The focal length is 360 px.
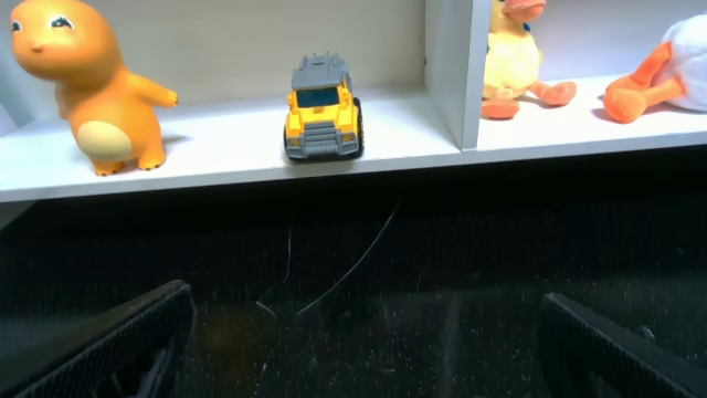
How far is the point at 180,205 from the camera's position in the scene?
45.1 centimetres

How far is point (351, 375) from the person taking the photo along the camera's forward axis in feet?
0.785

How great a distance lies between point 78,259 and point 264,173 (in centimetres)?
24.3

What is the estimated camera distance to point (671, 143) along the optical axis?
10.92 inches

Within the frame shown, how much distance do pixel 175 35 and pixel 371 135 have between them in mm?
281

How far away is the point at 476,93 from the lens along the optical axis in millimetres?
261

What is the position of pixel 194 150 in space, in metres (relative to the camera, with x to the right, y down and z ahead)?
(-0.144, -0.047, 0.341)

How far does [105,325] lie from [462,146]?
10.43 inches

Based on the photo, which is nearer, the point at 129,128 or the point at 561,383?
the point at 561,383

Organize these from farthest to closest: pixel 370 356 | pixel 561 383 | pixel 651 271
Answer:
1. pixel 651 271
2. pixel 370 356
3. pixel 561 383

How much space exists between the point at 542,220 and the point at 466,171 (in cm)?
11.4

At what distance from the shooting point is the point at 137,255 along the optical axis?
1.219 feet

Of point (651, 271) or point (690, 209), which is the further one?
point (690, 209)

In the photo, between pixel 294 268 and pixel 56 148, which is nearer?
pixel 294 268

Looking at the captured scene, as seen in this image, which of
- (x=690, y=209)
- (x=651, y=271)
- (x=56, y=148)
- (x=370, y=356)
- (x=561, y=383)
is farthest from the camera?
(x=56, y=148)

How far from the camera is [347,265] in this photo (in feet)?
1.077

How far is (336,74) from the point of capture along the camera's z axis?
0.964 feet

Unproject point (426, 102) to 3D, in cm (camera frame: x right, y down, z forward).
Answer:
(8.8, -10.5, 38.6)

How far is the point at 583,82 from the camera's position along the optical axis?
1.290 ft

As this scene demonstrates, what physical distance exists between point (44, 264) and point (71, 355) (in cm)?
41.5

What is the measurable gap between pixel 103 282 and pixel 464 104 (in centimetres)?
36.4

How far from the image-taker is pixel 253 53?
0.433 meters

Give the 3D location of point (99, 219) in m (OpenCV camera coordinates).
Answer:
(-0.303, 0.024, 0.438)
